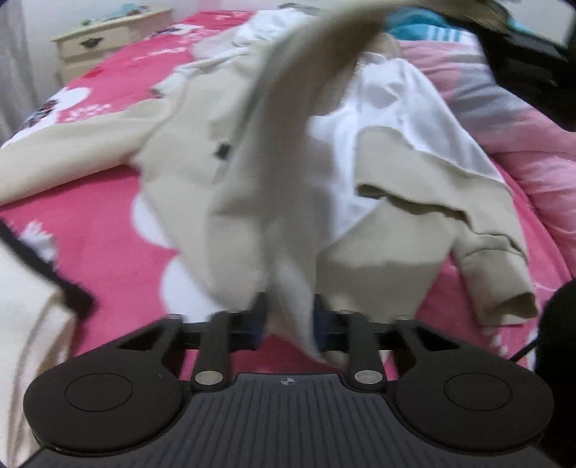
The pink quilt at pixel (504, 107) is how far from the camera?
12.1 inches
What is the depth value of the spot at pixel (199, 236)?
8.0 inches
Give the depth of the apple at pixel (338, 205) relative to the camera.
Not visible
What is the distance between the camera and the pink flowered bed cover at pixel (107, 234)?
7.8 inches
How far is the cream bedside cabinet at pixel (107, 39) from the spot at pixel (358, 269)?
51.7 inches
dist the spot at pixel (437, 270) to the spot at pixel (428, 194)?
3.1 inches
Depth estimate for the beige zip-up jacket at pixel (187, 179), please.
9.2 inches
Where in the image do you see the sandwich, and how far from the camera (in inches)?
Not in this picture
